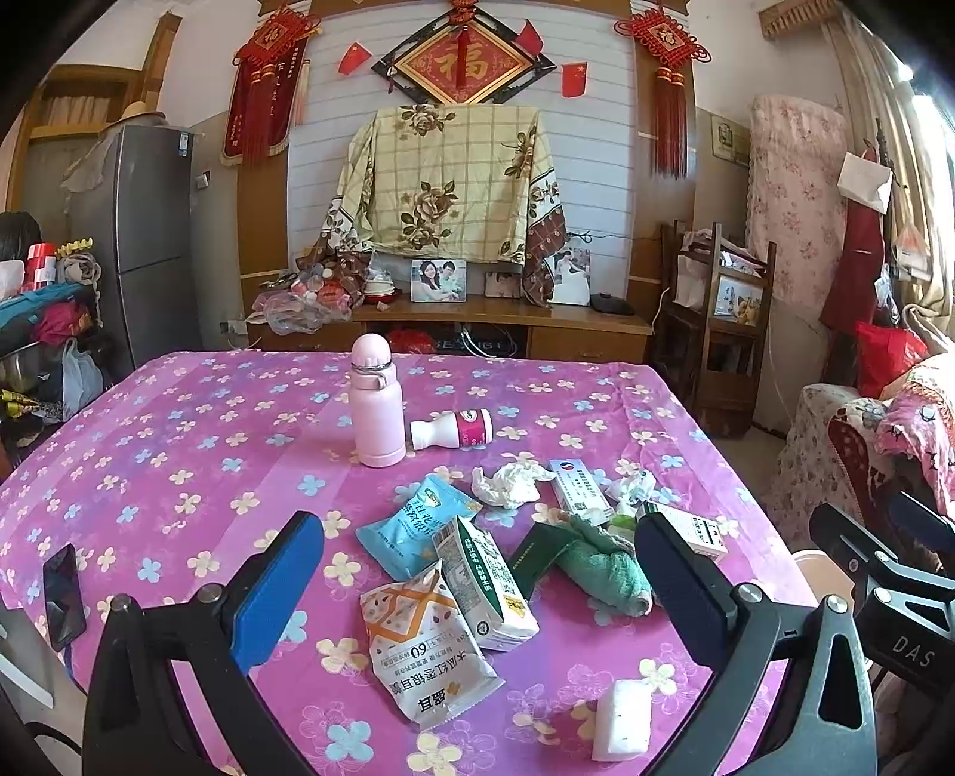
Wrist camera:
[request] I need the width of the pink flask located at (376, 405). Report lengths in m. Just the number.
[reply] 0.064
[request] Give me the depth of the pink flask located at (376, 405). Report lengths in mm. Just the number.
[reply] 424
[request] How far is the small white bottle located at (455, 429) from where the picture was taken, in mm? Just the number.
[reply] 488
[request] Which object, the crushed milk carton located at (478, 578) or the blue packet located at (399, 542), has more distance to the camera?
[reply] blue packet
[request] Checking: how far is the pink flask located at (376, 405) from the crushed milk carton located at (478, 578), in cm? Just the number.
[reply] 24.4
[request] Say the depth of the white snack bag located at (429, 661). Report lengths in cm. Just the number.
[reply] 21.7
